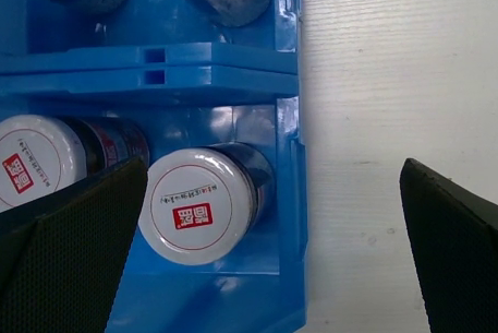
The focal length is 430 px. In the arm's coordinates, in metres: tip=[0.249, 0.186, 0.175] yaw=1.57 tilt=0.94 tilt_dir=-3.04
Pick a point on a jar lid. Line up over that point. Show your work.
Jar lid: pixel (32, 155)
Going straight down, the gripper lands at: (314, 153)
Error right in the image ≈ -0.147 m
Error up in the image ≈ 0.001 m
Image right, in the arm's axes = (cos(yaw), sin(yaw)) = (cos(1.57), sin(1.57)) = (0.001, 1.000)
Image up, in the arm's axes = (-sin(yaw), cos(yaw)) = (-1.000, 0.001)
Move = error right · image right + error up · image up = -0.147 · (0.001, 1.000) + 0.001 · (-1.000, 0.001) = (-0.001, -0.147) m
Goal = tip + move = (0.249, 0.186) + (-0.001, -0.147) = (0.248, 0.039) m
Length of the move = √((-0.001)² + (-0.147)²) = 0.147 m
Lined up already (within 0.02 m)? 0.147 ≥ 0.02, so no
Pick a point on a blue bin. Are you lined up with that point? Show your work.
Blue bin: pixel (196, 82)
Going straight down, the gripper lands at: (314, 153)
Error right in the image ≈ -0.048 m
Error up in the image ≈ 0.038 m
Image right, in the arm's axes = (cos(yaw), sin(yaw)) = (cos(1.57), sin(1.57)) = (0.001, 1.000)
Image up, in the arm's axes = (-sin(yaw), cos(yaw)) = (-1.000, 0.001)
Move = error right · image right + error up · image up = -0.048 · (0.001, 1.000) + 0.038 · (-1.000, 0.001) = (-0.038, -0.048) m
Goal = tip + move = (0.249, 0.186) + (-0.038, -0.048) = (0.211, 0.138) m
Length of the move = √((-0.038)² + (-0.048)²) = 0.061 m
Lined up (within 0.02 m)? 0.061 ≥ 0.02, so no
